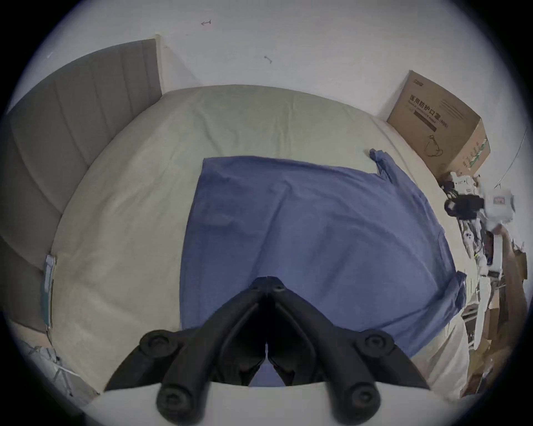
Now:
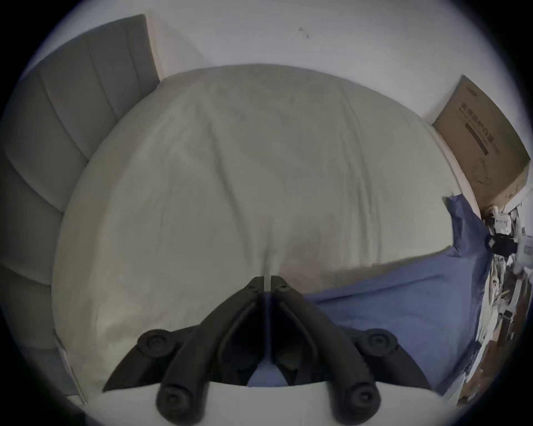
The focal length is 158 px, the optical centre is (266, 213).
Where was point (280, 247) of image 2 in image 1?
[236, 155]
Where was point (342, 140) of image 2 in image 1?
[280, 121]
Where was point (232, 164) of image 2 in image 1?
[216, 130]
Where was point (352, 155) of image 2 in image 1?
[284, 127]
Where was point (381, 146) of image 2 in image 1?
[310, 124]
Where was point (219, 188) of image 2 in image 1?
[209, 138]
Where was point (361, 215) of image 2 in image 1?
[284, 147]
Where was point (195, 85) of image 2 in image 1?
[192, 97]
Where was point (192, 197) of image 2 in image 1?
[195, 142]
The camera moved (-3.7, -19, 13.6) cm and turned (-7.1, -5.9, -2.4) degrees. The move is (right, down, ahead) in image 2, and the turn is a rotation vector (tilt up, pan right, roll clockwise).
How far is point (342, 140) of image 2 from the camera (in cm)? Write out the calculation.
Match in image 1: (280, 121)
Lens distortion: too large to triangulate
Depth by eye: about 23.3 cm
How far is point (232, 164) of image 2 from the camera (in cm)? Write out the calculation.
Match in image 1: (216, 130)
Lens distortion: too large to triangulate
Depth by eye: about 19.3 cm
